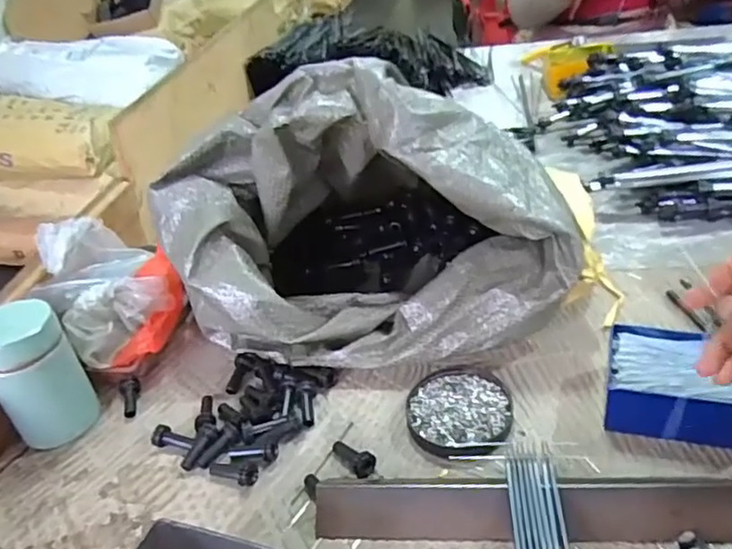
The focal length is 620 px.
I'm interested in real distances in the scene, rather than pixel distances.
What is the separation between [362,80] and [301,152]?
10.2 centimetres

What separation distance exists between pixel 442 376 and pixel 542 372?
89mm

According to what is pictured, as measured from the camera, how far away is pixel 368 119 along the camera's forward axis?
505 mm

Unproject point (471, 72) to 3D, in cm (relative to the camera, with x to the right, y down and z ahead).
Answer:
(19.6, -37.6, 115.2)

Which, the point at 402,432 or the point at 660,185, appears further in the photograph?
the point at 660,185

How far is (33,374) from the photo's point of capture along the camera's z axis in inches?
20.31

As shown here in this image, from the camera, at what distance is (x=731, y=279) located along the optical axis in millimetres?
381

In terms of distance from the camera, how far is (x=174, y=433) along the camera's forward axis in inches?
20.95

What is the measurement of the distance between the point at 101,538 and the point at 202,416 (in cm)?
11.7

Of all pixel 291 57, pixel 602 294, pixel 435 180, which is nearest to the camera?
pixel 435 180

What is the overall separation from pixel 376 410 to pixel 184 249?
0.716 ft

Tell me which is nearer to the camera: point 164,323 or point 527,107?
point 164,323

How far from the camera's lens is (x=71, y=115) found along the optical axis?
2.363 meters

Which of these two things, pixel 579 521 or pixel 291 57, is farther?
pixel 291 57

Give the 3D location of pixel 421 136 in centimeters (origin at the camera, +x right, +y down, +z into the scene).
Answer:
(4.3, -10.8, 48.5)

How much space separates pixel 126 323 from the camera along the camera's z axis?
1.944ft

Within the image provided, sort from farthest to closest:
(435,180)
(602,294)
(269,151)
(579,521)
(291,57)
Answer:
(291,57) > (602,294) > (269,151) > (435,180) > (579,521)

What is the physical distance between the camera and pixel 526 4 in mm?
1415

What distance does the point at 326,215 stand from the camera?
0.738m

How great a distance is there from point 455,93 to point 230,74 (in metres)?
0.399

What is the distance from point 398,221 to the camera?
2.360 ft

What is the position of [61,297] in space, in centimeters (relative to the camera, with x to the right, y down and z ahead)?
(-28.1, 2.1, 59.1)
